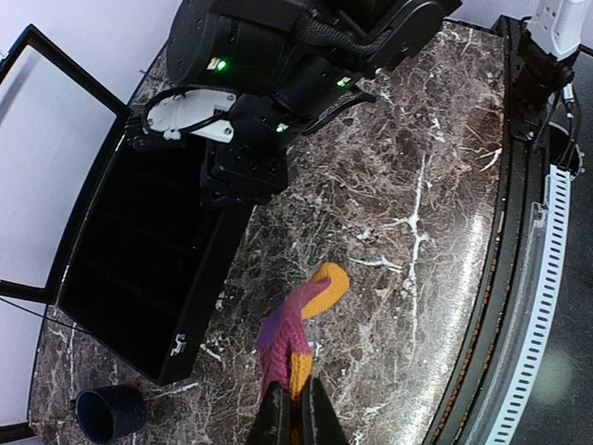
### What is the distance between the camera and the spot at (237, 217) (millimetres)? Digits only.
425

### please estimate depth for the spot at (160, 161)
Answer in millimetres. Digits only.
470

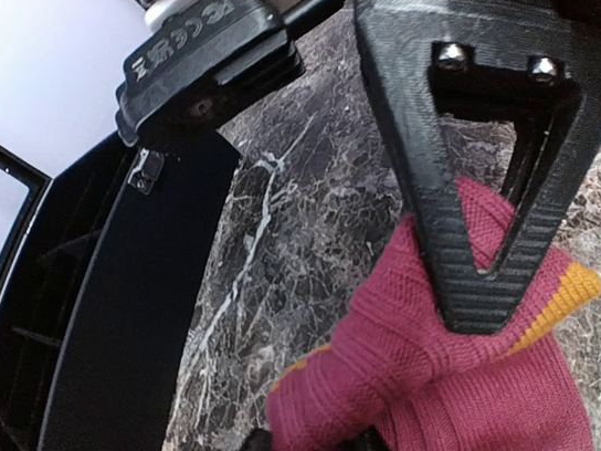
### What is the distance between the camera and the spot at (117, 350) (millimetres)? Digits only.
180

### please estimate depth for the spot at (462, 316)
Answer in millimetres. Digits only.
80

